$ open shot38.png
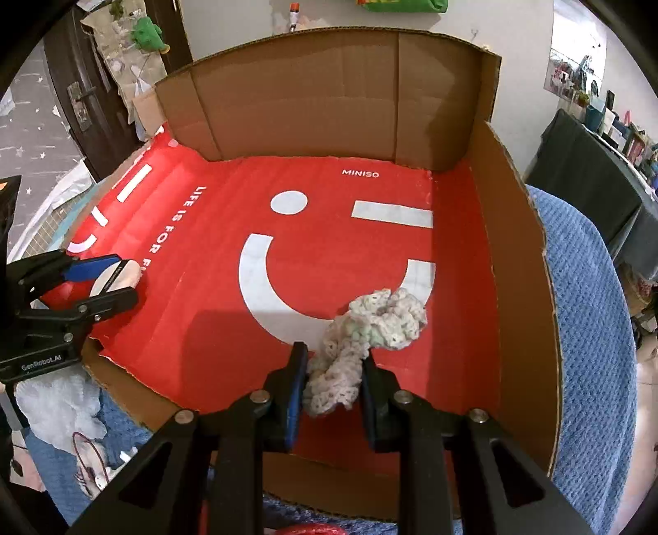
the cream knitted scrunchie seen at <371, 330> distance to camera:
10.7 cm.
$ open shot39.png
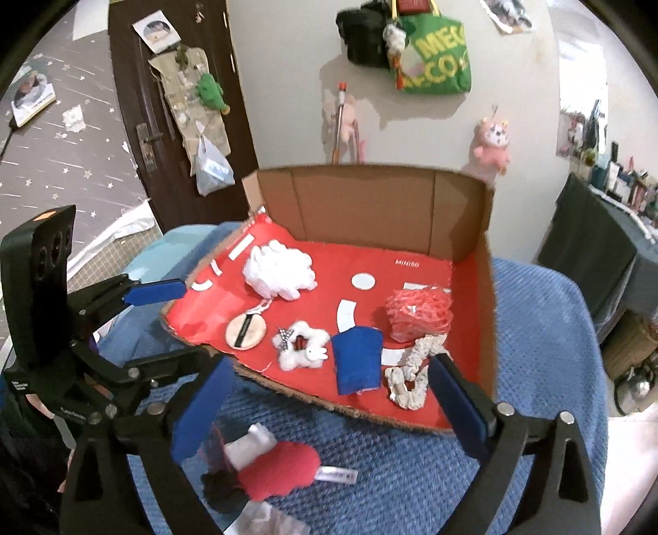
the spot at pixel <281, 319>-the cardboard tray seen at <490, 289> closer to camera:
The cardboard tray seen at <490, 289>.
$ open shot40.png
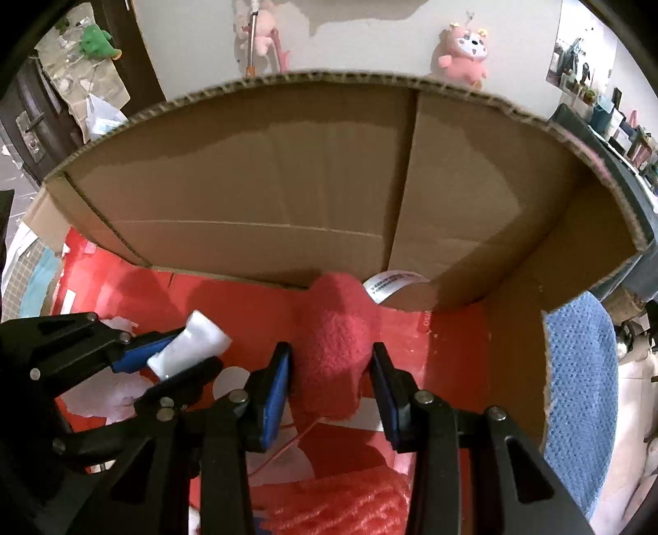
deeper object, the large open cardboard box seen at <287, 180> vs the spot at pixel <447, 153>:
The large open cardboard box seen at <287, 180>.
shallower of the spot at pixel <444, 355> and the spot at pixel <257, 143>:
The spot at pixel <257, 143>.
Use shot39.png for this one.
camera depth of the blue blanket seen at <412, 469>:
16.4 cm.
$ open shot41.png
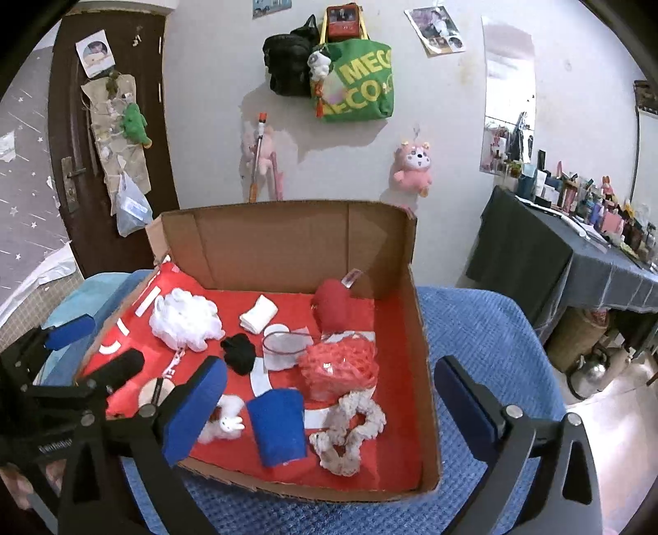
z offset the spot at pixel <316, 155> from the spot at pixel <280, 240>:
77.1 cm.
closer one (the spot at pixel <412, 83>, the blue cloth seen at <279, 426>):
The blue cloth seen at <279, 426>.
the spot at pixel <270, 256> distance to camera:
33.0 cm.
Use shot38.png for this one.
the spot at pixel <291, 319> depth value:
14.7 cm.
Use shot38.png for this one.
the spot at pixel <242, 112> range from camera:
20.6 cm.
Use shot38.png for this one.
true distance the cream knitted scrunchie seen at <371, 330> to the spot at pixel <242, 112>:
24.8 cm.
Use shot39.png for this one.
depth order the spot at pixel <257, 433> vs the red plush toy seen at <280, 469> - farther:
The spot at pixel <257, 433>.
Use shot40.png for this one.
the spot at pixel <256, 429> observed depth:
6.7 cm.
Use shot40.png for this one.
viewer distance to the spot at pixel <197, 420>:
6.8 cm.
